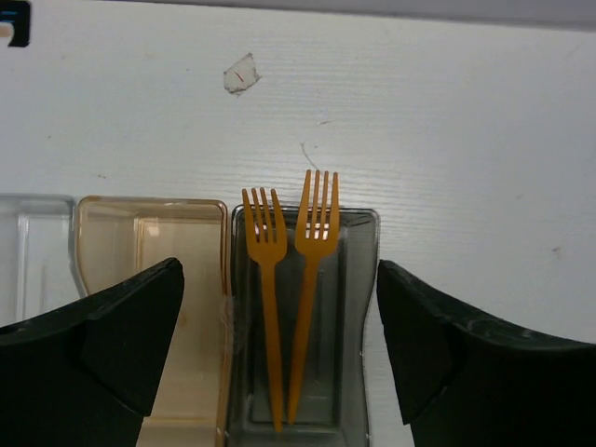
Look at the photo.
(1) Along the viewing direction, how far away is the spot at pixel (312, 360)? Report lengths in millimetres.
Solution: 249 mm.
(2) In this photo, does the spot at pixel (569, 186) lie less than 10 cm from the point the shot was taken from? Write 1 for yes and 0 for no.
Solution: 0
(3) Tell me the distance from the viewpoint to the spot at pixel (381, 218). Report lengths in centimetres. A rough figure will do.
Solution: 26 cm.
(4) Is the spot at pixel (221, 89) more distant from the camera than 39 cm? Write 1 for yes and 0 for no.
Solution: 0
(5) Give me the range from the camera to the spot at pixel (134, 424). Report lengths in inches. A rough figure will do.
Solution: 4 in.
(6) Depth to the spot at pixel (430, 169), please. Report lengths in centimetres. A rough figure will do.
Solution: 27 cm.
